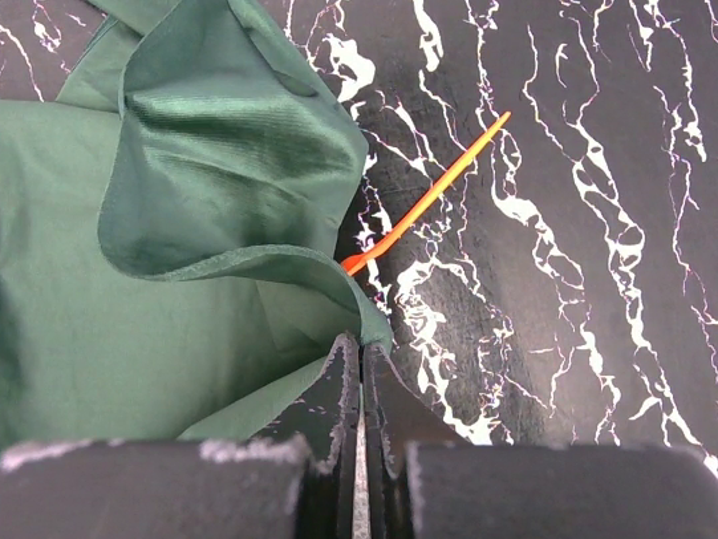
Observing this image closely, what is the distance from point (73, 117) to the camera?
28.7 centimetres

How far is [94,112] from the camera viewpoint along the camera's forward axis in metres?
0.287

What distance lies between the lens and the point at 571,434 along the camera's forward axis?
339 millimetres

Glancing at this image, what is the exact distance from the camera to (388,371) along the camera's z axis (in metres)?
0.119

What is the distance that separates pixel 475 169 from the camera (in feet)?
1.101

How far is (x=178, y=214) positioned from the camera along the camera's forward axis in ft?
0.886

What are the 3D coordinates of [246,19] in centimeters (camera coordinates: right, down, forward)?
(-5.6, -12.3, 26.0)

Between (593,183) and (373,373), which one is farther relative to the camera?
(593,183)

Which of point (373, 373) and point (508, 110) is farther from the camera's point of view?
point (508, 110)

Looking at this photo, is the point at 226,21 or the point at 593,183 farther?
the point at 593,183

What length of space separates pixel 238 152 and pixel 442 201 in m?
0.137

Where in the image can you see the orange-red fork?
[429,199]

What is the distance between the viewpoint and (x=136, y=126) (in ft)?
0.868

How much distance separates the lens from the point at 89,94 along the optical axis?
0.969 ft

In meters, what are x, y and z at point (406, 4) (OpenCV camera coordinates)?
(0.030, -0.168, 0.334)

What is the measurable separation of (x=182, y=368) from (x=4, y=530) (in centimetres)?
30.8

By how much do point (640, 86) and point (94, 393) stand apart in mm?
396

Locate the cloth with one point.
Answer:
(137, 229)

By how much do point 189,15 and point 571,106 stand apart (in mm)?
235
